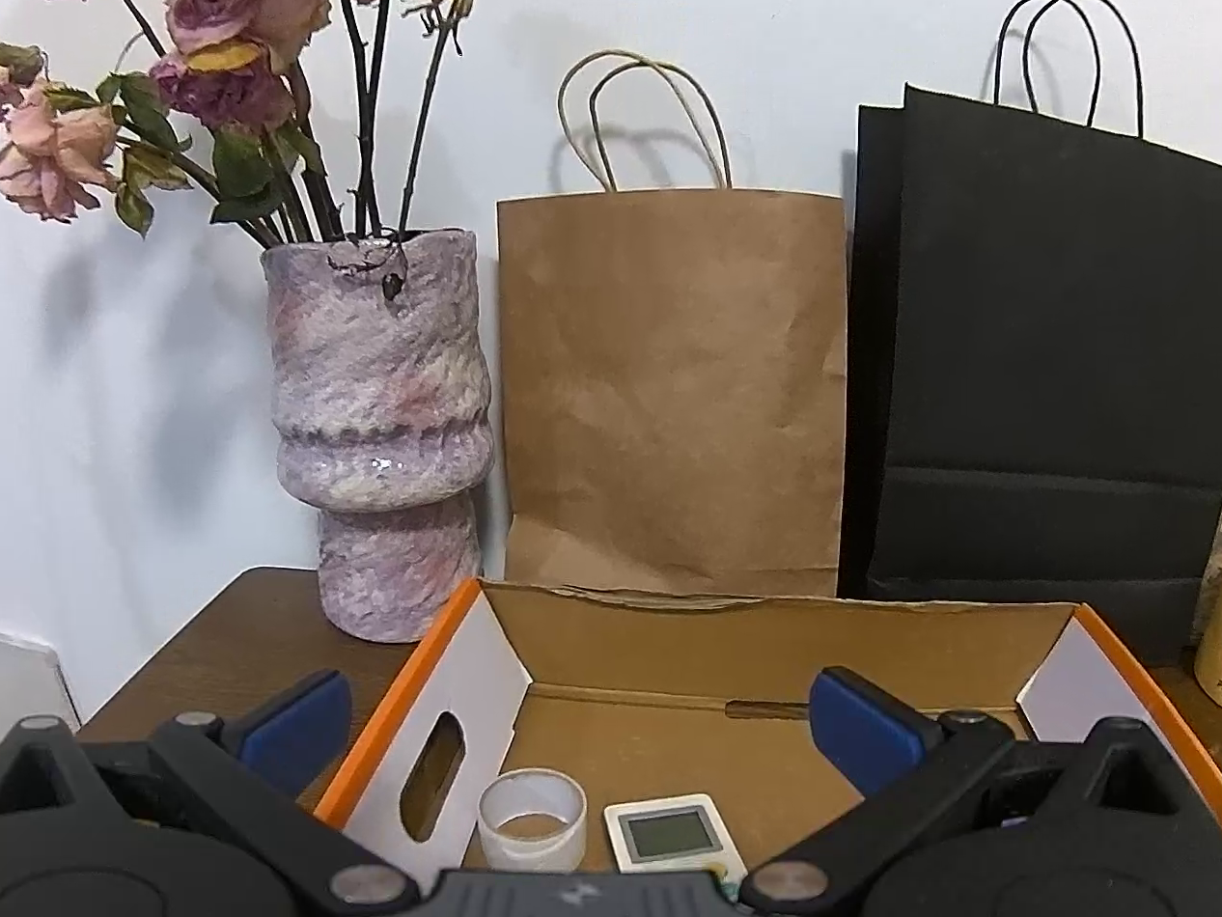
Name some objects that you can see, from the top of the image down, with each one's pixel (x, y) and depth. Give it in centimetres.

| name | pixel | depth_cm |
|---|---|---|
| dried rose | [247, 96] | 25.1 |
| brown paper bag | [673, 362] | 39.5 |
| purple textured vase | [382, 388] | 35.9 |
| white tape roll | [516, 793] | 28.3 |
| white digital timer | [685, 832] | 26.6 |

